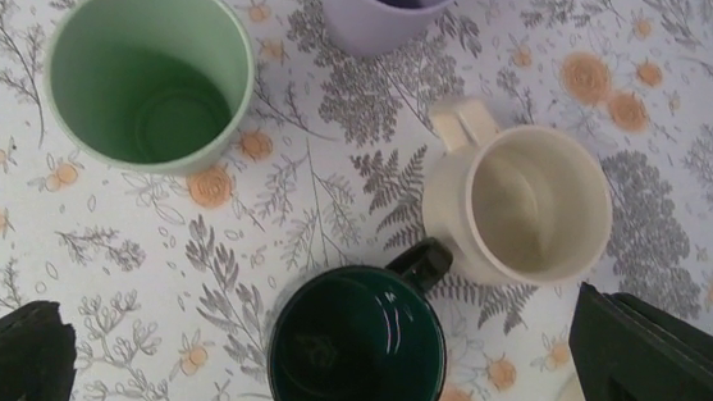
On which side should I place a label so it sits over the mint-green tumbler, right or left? Left.
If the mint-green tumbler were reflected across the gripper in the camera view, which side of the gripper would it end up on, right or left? Right.
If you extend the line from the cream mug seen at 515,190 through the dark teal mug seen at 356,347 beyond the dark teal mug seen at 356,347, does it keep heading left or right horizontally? Left.
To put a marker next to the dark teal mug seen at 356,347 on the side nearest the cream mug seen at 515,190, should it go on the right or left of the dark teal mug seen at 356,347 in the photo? Right.
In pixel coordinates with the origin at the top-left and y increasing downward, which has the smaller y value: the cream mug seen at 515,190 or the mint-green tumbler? The mint-green tumbler.
